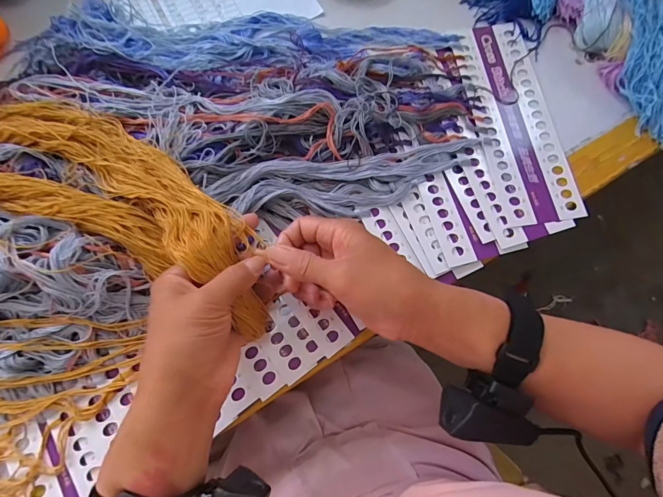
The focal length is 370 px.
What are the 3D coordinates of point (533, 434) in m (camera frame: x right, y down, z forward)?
(0.150, 0.138, 0.273)

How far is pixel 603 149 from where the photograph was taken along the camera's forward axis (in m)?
0.39

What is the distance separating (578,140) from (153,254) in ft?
1.44

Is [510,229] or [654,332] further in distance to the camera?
[654,332]

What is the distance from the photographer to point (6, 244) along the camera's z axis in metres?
0.29

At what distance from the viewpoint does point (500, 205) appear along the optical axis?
0.37 meters

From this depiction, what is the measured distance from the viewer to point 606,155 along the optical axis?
39.1cm

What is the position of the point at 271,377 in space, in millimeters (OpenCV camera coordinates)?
(-52, 113, 323)

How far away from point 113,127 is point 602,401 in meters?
0.46

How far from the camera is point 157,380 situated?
22.3 centimetres

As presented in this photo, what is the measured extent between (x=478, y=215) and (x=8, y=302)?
419 millimetres

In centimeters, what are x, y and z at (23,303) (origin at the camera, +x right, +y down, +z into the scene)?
(-25.0, 4.4, 30.0)

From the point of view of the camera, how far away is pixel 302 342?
1.081 ft

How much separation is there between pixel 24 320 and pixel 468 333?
1.173 feet

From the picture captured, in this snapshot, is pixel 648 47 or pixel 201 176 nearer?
pixel 201 176

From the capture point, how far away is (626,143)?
39.6 cm

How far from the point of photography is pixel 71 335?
0.32 meters

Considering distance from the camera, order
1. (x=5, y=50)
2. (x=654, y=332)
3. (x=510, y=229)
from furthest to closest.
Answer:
(x=654, y=332) → (x=5, y=50) → (x=510, y=229)

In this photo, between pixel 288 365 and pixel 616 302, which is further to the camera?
pixel 616 302

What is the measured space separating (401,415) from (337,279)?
0.706 ft

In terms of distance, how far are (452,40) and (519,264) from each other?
791 mm

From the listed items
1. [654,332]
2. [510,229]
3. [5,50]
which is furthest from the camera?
[654,332]

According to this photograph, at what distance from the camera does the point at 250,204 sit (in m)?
0.34
